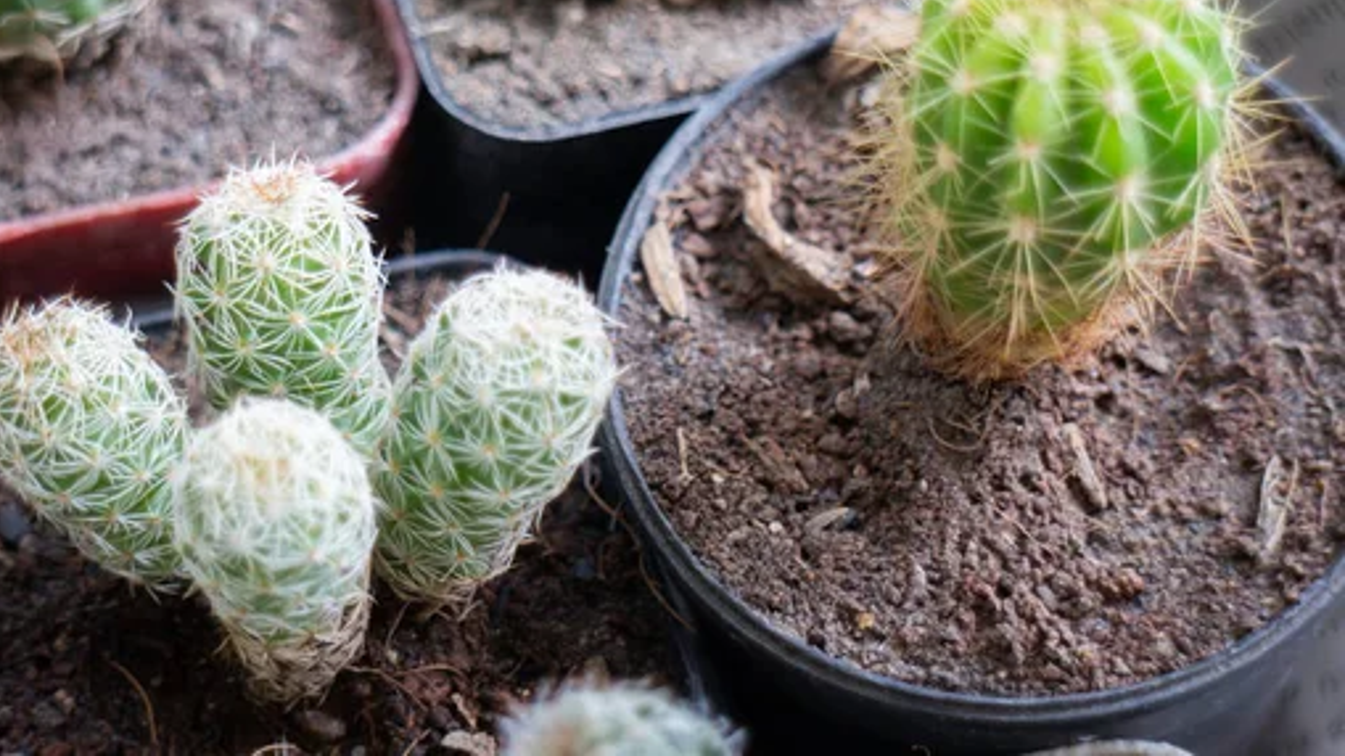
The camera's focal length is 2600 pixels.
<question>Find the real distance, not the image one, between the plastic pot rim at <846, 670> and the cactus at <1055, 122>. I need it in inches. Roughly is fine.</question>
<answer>Best guess: 2 inches.</answer>
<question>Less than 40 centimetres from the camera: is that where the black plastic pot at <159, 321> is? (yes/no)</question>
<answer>Yes</answer>
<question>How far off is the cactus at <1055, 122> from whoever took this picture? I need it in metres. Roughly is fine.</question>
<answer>It's 0.19 metres away.</answer>
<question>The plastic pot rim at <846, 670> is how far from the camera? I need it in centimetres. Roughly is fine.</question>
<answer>About 22 centimetres from the camera.</answer>
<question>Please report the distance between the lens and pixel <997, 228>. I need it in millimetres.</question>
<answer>Approximately 201 millimetres.</answer>
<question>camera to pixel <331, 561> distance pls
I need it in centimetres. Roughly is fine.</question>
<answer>That's 19 centimetres.</answer>
